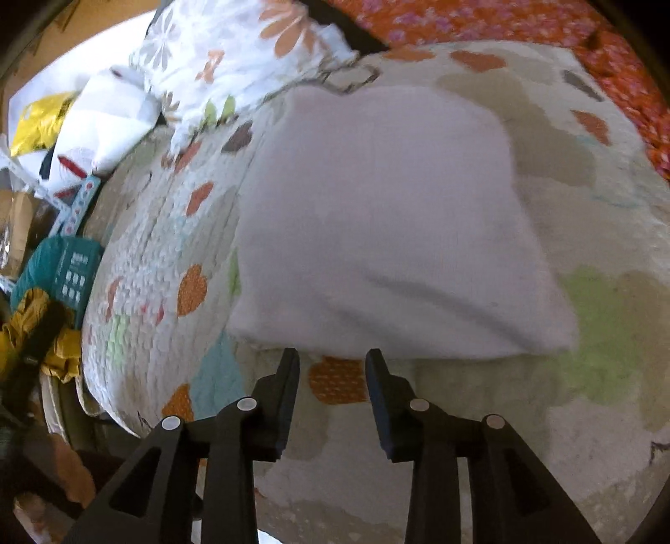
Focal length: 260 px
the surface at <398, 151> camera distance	16.0 centimetres
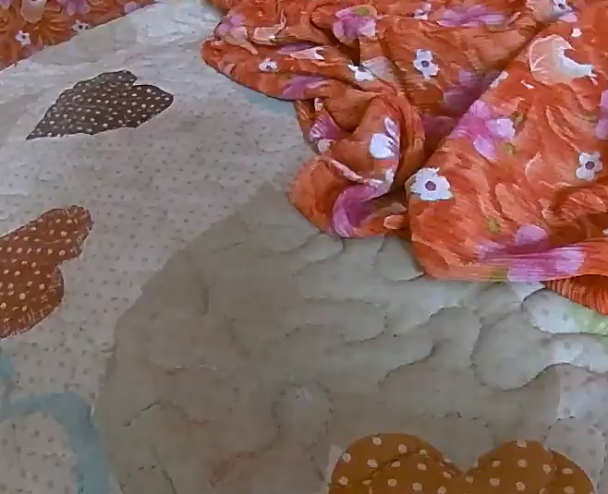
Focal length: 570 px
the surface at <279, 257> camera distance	17.4 centimetres
